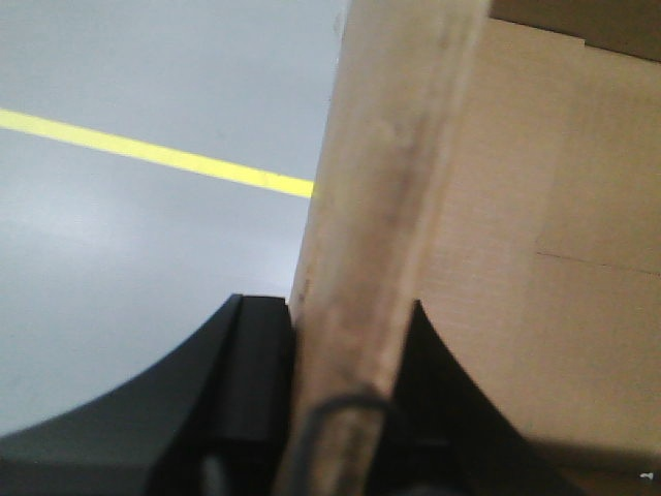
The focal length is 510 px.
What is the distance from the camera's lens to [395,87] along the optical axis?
0.070m

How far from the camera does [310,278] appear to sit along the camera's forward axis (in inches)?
4.02

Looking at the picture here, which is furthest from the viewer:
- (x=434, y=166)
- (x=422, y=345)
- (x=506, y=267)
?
(x=506, y=267)

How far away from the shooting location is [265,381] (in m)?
0.082

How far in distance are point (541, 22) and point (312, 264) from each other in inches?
10.89

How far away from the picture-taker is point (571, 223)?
31.9cm

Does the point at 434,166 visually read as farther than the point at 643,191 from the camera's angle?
No

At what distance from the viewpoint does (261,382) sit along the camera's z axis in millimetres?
82

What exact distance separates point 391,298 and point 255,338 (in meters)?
0.039

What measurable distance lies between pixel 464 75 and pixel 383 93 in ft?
0.049

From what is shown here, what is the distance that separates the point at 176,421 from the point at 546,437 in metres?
0.315

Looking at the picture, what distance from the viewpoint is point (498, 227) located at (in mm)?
317

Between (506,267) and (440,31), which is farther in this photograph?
(506,267)

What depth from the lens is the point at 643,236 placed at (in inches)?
13.21

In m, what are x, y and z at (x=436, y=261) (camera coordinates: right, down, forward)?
(0.072, 0.022, 0.313)

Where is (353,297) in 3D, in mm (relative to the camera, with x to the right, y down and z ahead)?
(5, 9, 68)

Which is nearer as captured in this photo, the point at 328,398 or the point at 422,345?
the point at 328,398

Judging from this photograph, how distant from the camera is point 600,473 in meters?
0.321

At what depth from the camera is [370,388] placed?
2.49 inches

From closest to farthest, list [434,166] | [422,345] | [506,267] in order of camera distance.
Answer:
[434,166] → [422,345] → [506,267]

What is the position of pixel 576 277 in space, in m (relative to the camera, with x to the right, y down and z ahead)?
(0.160, 0.032, 0.321)

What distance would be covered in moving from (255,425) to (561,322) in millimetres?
294

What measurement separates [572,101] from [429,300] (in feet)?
0.504
